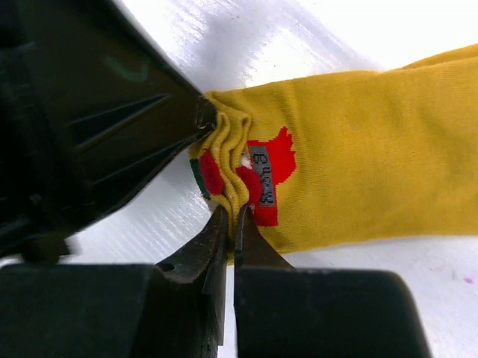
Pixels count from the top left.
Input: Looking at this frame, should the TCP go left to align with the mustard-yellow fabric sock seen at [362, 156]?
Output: no
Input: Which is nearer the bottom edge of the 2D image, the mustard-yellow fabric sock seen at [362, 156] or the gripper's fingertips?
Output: The gripper's fingertips.
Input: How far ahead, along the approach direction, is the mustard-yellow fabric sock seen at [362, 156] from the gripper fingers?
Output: 1.0 cm.
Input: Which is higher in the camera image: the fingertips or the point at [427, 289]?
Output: The fingertips.
